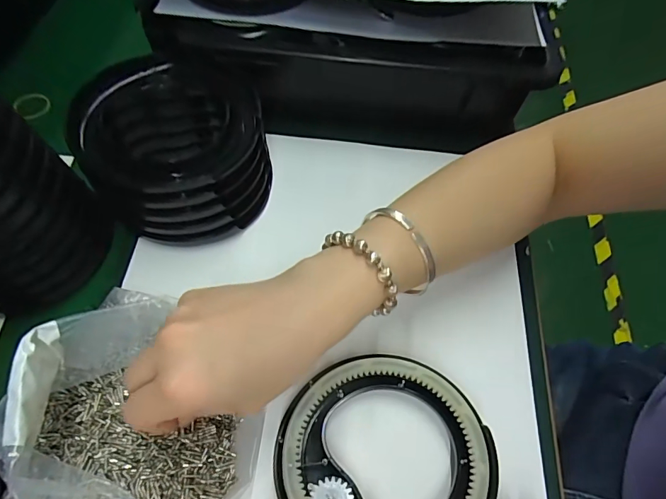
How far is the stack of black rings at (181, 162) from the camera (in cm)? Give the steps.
Endpoints: (67, 144), (267, 144)
Real size ≈ 15.4 cm
Size in the image = 267 − 67 = 200 px
Focal length ≈ 420 px
Depth = focal length × real size ÷ size in the image = 420 × 15.4 ÷ 200 = 32.3 cm
